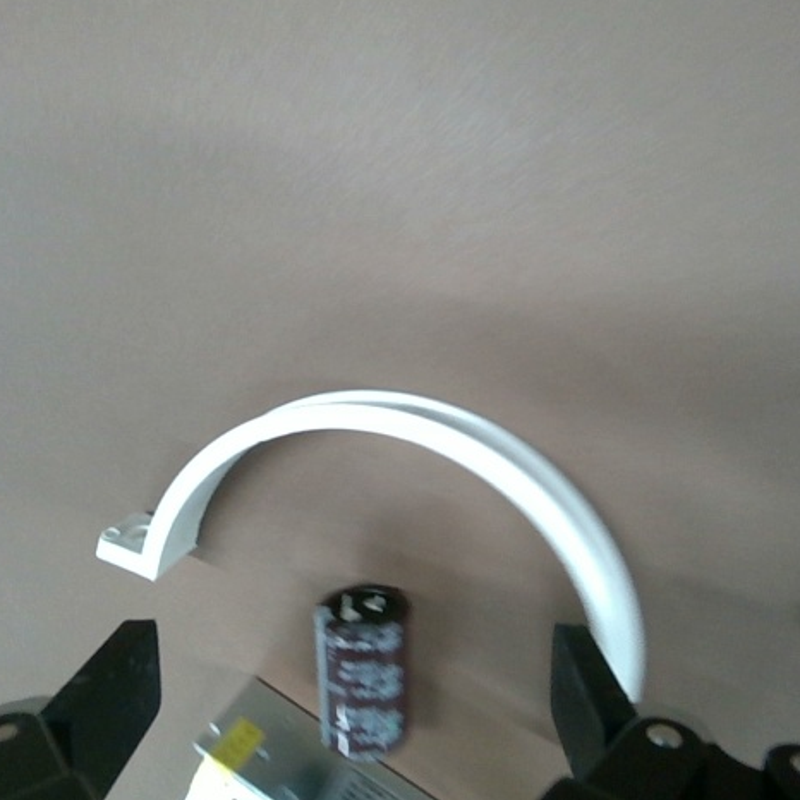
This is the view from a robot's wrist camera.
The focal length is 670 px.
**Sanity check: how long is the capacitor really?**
54 millimeters

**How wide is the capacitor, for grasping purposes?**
28 millimeters

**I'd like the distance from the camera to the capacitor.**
203 millimeters

